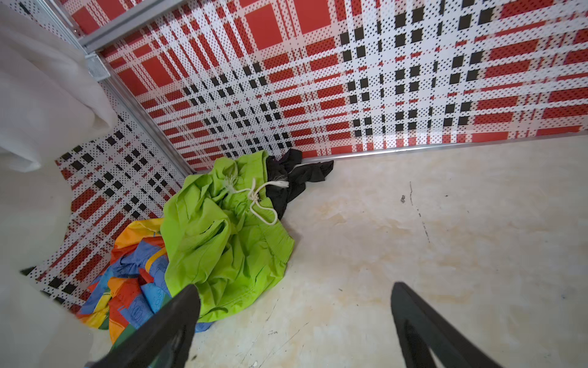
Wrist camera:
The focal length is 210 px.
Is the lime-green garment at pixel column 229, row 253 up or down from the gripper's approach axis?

down

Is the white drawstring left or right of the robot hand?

left

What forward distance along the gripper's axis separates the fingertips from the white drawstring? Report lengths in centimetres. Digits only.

33.7

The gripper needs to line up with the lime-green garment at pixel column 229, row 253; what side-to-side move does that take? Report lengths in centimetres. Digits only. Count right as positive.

-12.8

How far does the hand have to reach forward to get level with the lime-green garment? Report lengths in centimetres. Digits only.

24.2

